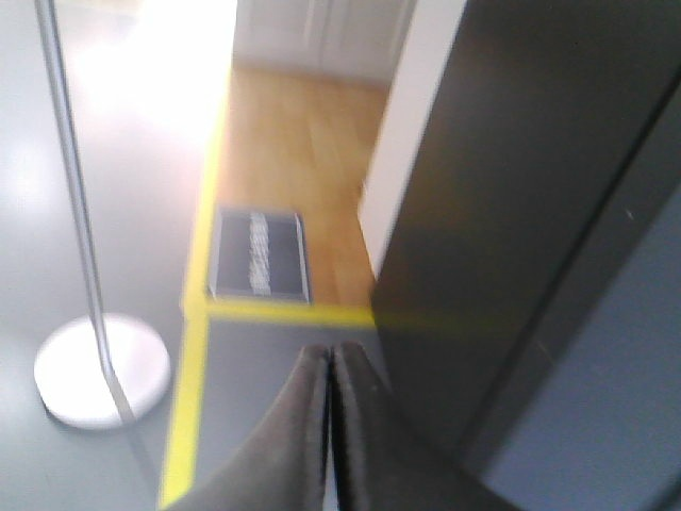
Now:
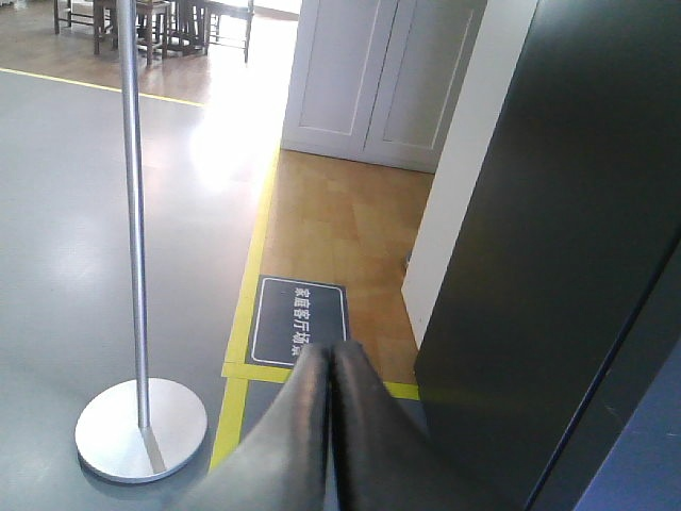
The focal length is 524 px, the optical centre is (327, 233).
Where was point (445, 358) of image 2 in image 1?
[398, 286]
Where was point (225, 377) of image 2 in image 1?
[184, 314]
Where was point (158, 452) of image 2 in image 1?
[122, 395]
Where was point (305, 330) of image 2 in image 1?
[264, 261]
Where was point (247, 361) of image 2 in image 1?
[206, 297]
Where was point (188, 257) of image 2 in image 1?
[139, 186]
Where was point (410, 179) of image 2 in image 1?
[367, 92]
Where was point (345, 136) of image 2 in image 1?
[299, 46]
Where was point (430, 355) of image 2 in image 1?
[386, 281]
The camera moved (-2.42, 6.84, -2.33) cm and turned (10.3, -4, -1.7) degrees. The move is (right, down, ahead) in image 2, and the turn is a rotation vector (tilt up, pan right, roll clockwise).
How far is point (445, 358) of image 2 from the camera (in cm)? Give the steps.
In image 1: (398, 286)
Lens distortion: small
Corrected for the turn = (398, 286) rotated by (-10.3, 4, 1.7) degrees = (436, 388)
Disparity in y = 388 − 358 = 30 px
Pixels from centre = 388 − 233 = 155 px
Depth = (focal length × move down − pixels from centre × move ahead) / disparity = (524 × 6.84 − 155 × (-2.33)) / 30 = (3584.16 − (-361.15)) / 30 = 3945.31 / 30 = 131.5 cm
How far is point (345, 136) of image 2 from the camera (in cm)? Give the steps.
In image 1: (299, 46)
Lens distortion: small
Corrected for the turn = (299, 46) rotated by (-10.3, 4, 1.7) degrees = (340, 147)
Disparity in y = 147 − 136 = 11 px
Pixels from centre = 147 − 233 = -86 px
Depth = (focal length × move down − pixels from centre × move ahead) / disparity = (524 × 6.84 − (-86) × (-2.33)) / 11 = (3584.16 − 200.38) / 11 = 3383.78 / 11 = 307.6 cm
